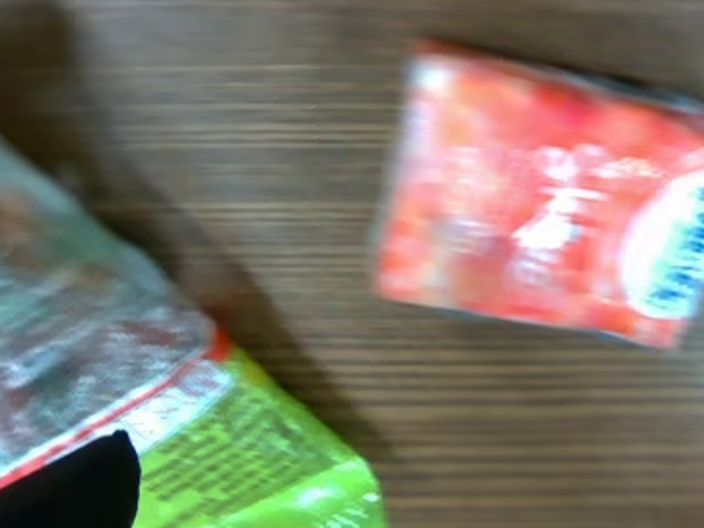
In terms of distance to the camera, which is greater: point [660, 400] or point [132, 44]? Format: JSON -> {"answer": "point [660, 400]"}
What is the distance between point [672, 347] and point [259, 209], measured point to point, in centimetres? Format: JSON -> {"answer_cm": 12.2}
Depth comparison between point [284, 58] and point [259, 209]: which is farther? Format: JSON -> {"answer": "point [259, 209]"}
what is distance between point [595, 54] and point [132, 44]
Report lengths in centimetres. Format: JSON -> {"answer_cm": 10.1}
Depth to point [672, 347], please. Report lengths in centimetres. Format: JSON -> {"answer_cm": 16.9}
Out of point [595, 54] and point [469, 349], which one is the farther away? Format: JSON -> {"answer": "point [469, 349]"}
